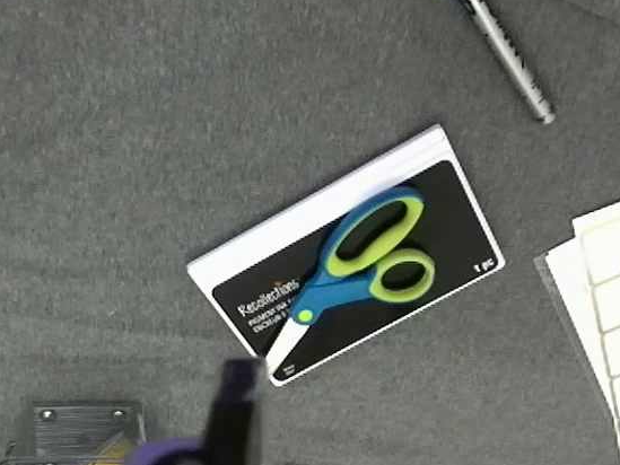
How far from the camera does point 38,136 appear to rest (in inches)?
21.09

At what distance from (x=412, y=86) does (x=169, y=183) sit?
17.3 cm

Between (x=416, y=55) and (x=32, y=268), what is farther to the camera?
(x=32, y=268)

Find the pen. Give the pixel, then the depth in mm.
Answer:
[485, 18], 516 mm

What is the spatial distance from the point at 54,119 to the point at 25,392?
0.22 meters

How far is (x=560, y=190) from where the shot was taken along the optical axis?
59.6 cm

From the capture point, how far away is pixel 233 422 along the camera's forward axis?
128 mm

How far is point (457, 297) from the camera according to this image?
2.065 feet

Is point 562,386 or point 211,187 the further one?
point 562,386

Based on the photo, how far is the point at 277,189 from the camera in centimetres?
57.2

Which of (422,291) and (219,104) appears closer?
(219,104)

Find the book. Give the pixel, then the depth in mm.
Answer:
[462,225], 580 mm

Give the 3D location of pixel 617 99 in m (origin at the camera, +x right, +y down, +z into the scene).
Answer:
(0.210, -0.090, 0.569)

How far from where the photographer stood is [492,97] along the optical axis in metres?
0.56

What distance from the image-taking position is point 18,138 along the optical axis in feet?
1.75

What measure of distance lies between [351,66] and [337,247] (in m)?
0.12

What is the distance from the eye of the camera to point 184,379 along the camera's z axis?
64.1 centimetres

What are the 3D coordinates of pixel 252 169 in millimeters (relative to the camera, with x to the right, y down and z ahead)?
(-38, -41, 563)

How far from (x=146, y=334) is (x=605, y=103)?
1.201ft
